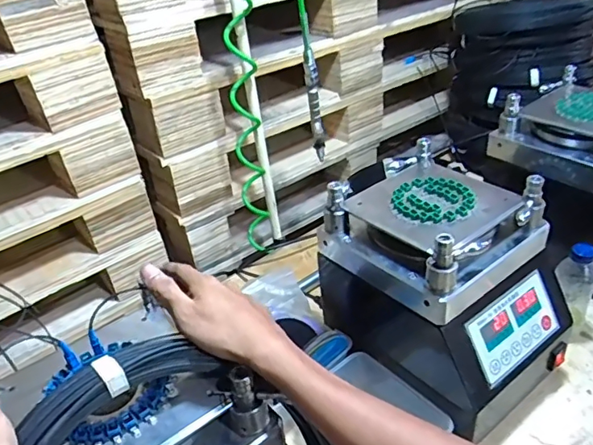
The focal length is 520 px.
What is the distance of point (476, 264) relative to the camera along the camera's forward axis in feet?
1.995

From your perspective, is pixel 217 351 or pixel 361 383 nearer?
pixel 217 351

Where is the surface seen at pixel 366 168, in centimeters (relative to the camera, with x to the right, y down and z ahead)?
(17.8, -13.5, 132.7)

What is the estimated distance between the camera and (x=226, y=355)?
16.28 inches

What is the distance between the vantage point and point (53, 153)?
865mm

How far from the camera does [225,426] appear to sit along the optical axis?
17.57 inches

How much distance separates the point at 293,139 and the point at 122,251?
0.440 metres

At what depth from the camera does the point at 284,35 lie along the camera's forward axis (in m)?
1.270

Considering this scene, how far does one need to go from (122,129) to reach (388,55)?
2.591 feet

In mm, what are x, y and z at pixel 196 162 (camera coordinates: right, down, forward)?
(-192, -114, 1013)

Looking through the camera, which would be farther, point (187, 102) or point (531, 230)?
point (187, 102)

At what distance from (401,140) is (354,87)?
34.0cm

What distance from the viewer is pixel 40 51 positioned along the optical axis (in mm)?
782

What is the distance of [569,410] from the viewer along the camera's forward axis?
69.2 centimetres

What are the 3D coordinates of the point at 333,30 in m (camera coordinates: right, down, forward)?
(0.079, -0.397, 1.104)

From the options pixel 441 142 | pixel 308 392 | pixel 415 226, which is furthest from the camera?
pixel 441 142

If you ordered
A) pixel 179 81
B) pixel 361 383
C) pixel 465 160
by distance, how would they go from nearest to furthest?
pixel 361 383 → pixel 179 81 → pixel 465 160

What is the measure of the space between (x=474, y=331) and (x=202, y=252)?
0.634 m

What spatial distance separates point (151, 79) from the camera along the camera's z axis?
0.893m

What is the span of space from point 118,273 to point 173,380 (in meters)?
0.597

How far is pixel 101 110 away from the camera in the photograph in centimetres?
87.0

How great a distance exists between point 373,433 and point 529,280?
39.5cm

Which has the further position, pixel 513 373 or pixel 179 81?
pixel 179 81
